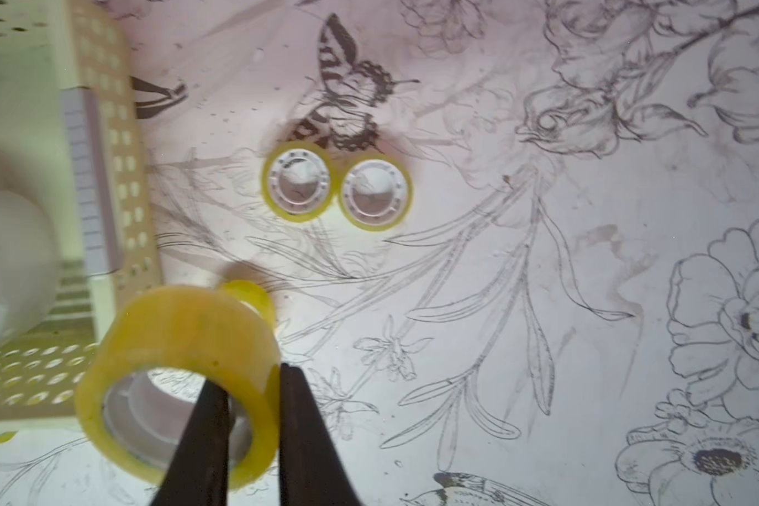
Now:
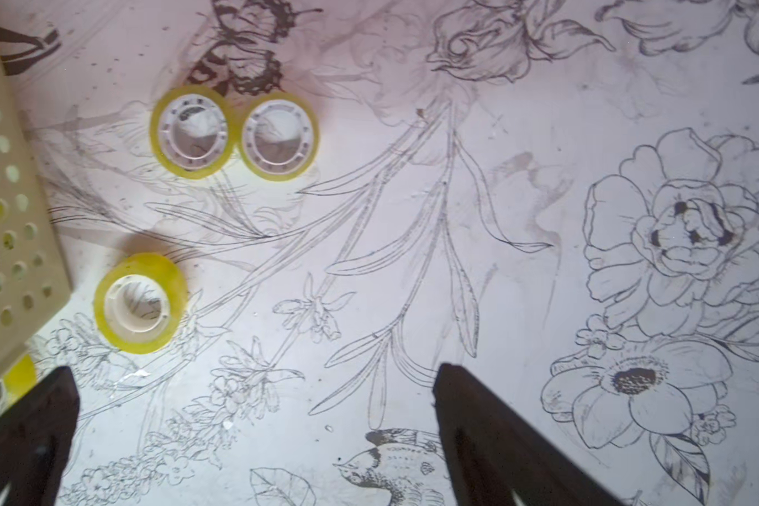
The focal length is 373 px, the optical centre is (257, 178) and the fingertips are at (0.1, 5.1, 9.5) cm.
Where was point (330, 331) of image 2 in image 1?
[406, 371]
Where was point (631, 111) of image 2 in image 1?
[722, 195]
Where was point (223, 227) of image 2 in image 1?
[313, 265]
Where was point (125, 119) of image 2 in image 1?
[234, 162]
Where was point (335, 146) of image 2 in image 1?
[422, 203]
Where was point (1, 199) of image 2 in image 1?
[131, 237]
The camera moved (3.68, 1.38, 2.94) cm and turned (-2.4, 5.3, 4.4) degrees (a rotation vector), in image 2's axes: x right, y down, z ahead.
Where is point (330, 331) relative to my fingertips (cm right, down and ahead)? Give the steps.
In image 1: (406, 371)
Lens distortion: small
With the camera's turn undone = (406, 371) rotated by (2.4, -5.3, -4.4) degrees = (378, 336)
Shift in x = 378 - 330 = 48 px
Pixels from centre = 378 - 257 = 121 px
Depth = (focal length * move right - pixels from centre * move ahead) / shift = (373 * 3.68 - 121 * 2.94) / 48 = (1372.64 - 355.74) / 48 = 1016.9 / 48 = 21.2 cm
Right of the camera: about 4.1 cm
Down from the camera: about 8.1 cm
From the fingertips = (right, down, depth) - fingertips = (4.1, 8.1, 21.2) - (0.1, 5.1, 9.5) = (4.0, 3.0, 11.7) cm
Between the fingers? no
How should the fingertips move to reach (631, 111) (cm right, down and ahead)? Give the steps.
In image 1: (722, 195)
Lens distortion: small, but non-square pixels can throw off triangulation
Estimated depth: about 19.5 cm
Right of the camera: about 19.6 cm
Down from the camera: about -3.2 cm
From the fingertips = (right, down, depth) - fingertips = (19.6, -3.2, 19.5) - (0.1, 5.1, 9.5) = (19.5, -8.3, 10.0) cm
Between the fingers? no
